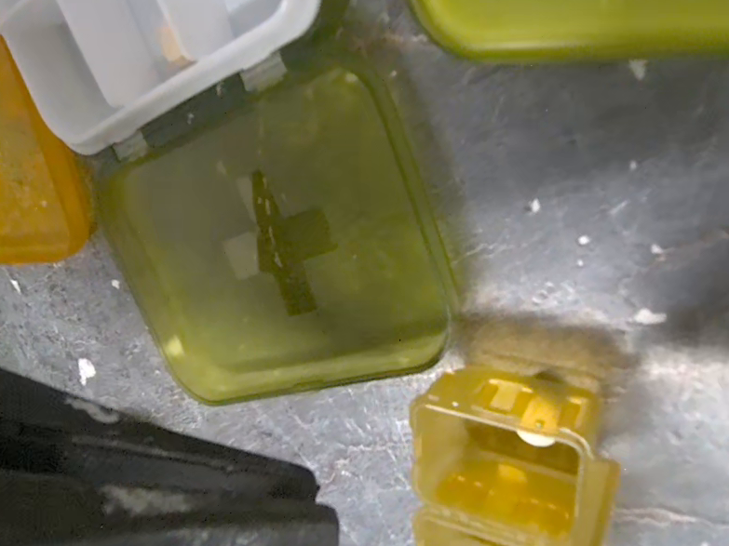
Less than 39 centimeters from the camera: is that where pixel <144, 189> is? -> yep
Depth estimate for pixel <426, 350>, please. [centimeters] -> 15.6 centimeters
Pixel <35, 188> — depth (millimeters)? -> 212 millimeters
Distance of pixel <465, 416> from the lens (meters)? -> 0.135 meters
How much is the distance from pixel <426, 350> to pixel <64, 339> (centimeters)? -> 15.3 centimeters
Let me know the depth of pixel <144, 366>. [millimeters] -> 224 millimeters
